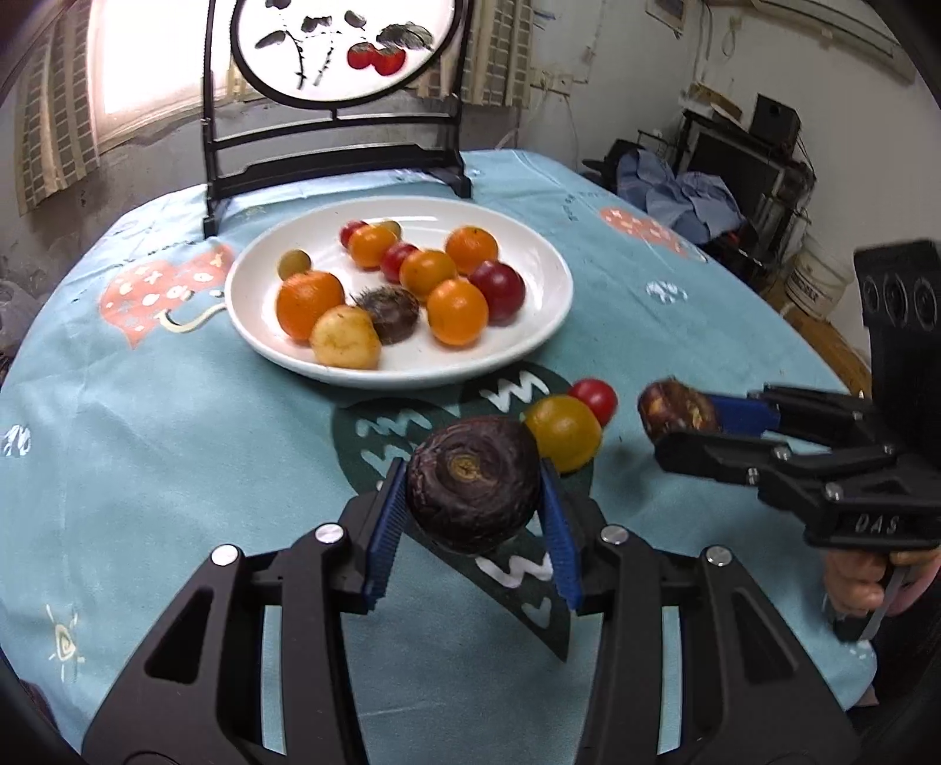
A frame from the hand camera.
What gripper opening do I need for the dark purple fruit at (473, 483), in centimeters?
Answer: Probably around 4.1 centimeters.
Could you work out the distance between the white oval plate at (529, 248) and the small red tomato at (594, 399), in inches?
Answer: Around 6.6 inches, point to point.
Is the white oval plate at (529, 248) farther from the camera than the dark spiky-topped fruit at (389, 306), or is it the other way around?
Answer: The more distant is the white oval plate.
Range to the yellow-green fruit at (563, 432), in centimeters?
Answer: Close to 16.2 centimeters.
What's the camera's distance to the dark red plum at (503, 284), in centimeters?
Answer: 22.6 centimeters, roughly.
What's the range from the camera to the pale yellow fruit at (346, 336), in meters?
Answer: That's 0.176 meters.
